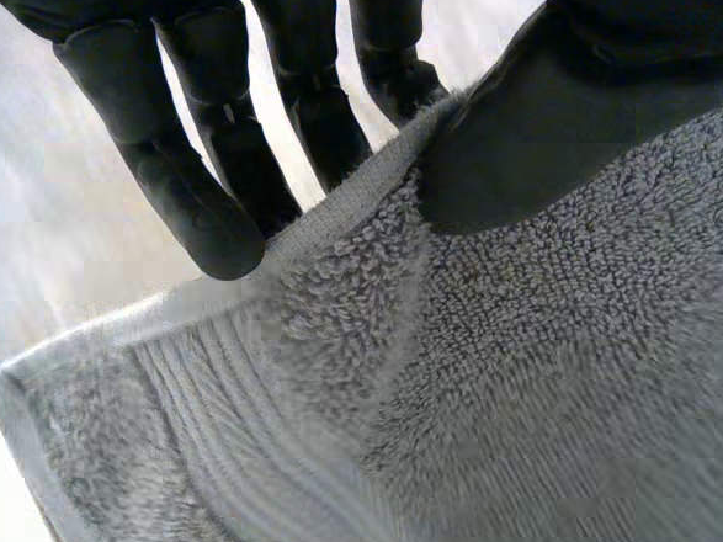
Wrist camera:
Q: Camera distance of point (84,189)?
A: 61.3 centimetres.
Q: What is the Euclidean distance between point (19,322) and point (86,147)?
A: 23.5 centimetres.
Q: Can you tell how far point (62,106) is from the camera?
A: 62.9 centimetres.
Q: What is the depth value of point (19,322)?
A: 58.9 centimetres.
